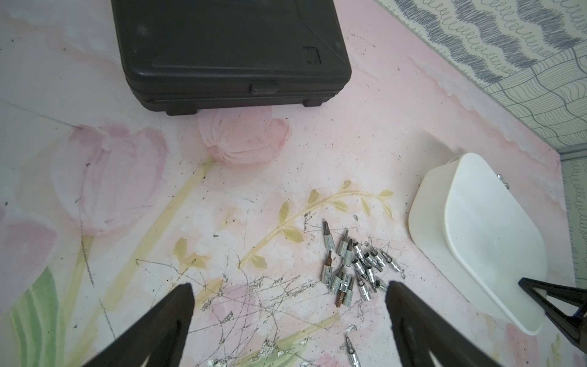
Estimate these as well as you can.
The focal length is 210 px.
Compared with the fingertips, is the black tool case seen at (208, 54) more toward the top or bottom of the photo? top
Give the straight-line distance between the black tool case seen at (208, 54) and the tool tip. 188 millimetres
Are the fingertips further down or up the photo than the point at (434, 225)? down
